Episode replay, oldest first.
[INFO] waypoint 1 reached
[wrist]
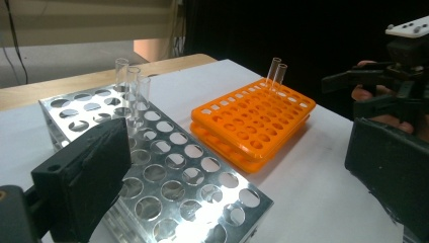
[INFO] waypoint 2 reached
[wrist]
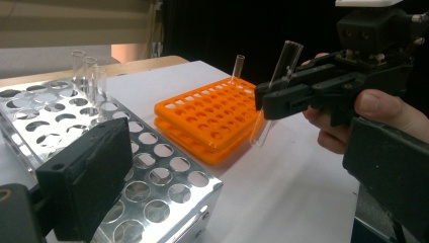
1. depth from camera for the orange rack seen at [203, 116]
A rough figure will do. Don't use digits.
Thirty-four centimetres.
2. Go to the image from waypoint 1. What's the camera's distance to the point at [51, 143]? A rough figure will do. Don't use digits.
Twenty-eight centimetres.
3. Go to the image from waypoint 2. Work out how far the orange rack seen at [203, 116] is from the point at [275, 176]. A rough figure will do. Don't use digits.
Fourteen centimetres.
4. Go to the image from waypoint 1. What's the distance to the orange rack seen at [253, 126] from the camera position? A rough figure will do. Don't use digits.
Thirty-three centimetres.
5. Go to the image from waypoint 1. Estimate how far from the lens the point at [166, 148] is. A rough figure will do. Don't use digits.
Twenty-two centimetres.
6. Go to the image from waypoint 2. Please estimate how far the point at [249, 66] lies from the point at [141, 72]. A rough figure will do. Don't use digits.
Eighty-seven centimetres.
